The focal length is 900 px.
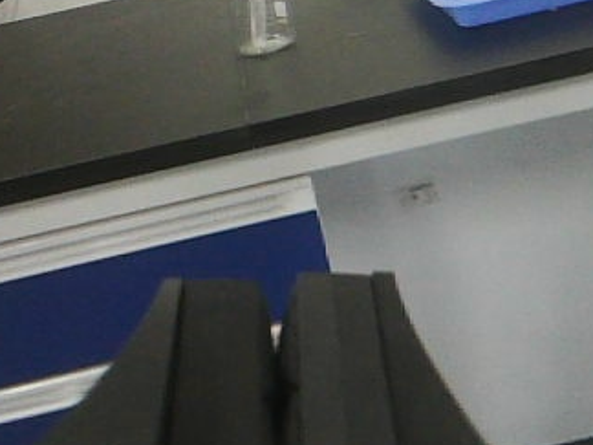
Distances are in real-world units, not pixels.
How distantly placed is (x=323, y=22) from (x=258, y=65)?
0.457ft

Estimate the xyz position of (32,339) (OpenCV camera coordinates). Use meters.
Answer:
(-0.252, 0.111, 0.879)

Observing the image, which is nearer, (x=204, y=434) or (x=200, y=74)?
(x=204, y=434)

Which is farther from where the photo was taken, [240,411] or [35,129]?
[35,129]

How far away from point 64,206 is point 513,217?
68.0 cm

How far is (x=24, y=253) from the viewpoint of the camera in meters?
0.842

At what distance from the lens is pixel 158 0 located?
4.457ft

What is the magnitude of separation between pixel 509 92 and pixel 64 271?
43.9 centimetres

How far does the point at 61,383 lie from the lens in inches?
35.44

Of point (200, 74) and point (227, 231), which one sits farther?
point (200, 74)

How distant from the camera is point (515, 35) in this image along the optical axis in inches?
33.53

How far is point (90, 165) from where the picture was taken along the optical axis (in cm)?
79.1

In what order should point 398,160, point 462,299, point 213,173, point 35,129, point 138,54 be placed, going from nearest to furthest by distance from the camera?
point 213,173 < point 35,129 < point 138,54 < point 398,160 < point 462,299

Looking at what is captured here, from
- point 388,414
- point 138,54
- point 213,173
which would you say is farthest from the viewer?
point 138,54

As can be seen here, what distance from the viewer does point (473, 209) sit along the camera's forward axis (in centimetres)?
125.6

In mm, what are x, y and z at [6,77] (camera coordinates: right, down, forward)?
(-363, -180, 1113)

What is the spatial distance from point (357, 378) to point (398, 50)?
81.8 cm

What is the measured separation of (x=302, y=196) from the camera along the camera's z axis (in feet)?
2.773

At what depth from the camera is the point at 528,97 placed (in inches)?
31.69

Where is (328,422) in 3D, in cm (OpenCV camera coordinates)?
(0.3, 1.9, 8.9)

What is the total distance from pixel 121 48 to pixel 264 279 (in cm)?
43.1

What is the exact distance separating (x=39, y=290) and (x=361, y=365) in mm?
801

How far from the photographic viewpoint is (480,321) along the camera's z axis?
1.330m
